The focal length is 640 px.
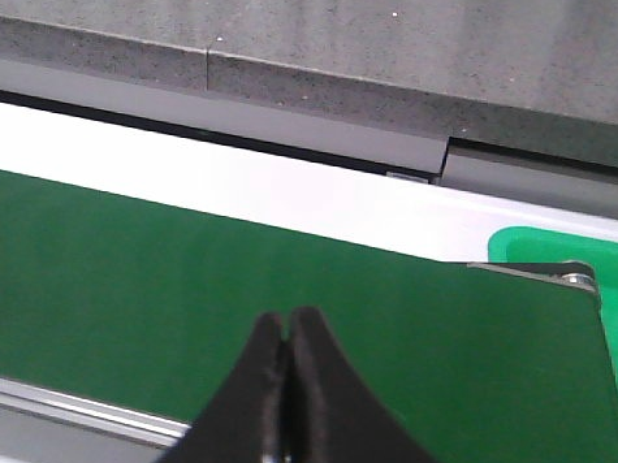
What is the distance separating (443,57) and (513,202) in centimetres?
14.3

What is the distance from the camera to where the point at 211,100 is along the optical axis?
0.57 m

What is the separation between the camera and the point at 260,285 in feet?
1.20

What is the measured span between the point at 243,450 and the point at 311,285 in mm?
297

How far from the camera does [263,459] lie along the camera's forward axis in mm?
73

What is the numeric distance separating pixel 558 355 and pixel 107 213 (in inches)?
10.76

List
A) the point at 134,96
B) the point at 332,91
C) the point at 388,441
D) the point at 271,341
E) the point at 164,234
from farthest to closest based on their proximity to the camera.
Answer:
the point at 134,96 > the point at 332,91 > the point at 164,234 > the point at 271,341 > the point at 388,441

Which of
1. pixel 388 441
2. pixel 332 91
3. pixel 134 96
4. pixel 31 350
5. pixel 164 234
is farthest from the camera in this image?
pixel 134 96

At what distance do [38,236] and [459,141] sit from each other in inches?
13.92

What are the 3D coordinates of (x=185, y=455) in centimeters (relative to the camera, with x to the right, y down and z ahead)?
(-1.4, 2.5, 7.4)

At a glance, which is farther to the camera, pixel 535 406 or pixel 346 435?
pixel 535 406

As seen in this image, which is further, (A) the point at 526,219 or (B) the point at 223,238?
(A) the point at 526,219

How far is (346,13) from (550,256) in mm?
310

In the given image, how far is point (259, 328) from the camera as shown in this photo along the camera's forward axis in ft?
0.36

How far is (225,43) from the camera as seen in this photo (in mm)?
547

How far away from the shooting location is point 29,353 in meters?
0.32

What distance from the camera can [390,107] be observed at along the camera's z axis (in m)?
0.54

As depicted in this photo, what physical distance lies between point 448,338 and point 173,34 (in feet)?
1.18

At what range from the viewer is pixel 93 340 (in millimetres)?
326

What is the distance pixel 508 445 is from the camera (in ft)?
1.01

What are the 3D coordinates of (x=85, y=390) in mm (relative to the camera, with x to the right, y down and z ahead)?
(-105, 74, 305)

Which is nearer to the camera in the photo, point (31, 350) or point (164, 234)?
point (31, 350)

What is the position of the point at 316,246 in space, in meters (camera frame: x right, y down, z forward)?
(0.005, 0.009, 0.396)
